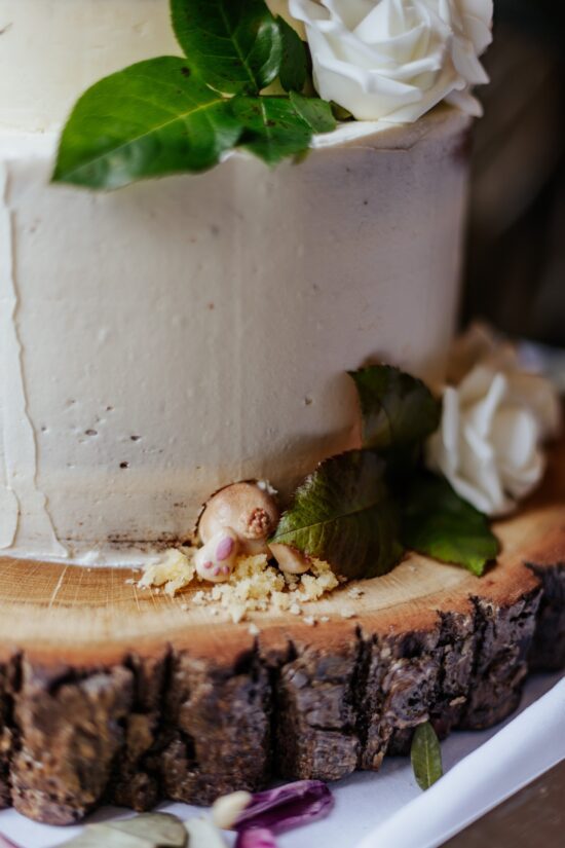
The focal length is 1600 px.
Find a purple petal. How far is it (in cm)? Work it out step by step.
Pixel: (287, 807)
Endpoints: (235, 821), (331, 794)
Apparent span = √((331 - 235)² + (821 - 794)²) = 100 px
Physical span ≈ 3.1 cm
Distance = focal length · physical span / apparent span = 1600 · 3.1 / 100 = 49.6 cm
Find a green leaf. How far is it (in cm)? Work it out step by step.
Pixel: (144, 126)
Endpoints: (60, 151), (228, 102)
Apparent span = √((228 - 60)² + (151 - 102)²) = 175 px
Physical span ≈ 5.1 cm
Distance = focal length · physical span / apparent span = 1600 · 5.1 / 175 = 46.6 cm
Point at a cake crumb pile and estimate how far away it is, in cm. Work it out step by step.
Pixel: (240, 585)
Endpoints: (142, 577), (335, 587)
Apparent span = √((335 - 142)² + (587 - 577)²) = 193 px
Physical span ≈ 6.1 cm
Distance = focal length · physical span / apparent span = 1600 · 6.1 / 193 = 50.6 cm
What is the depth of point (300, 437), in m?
0.520
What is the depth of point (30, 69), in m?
0.482
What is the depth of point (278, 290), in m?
0.494
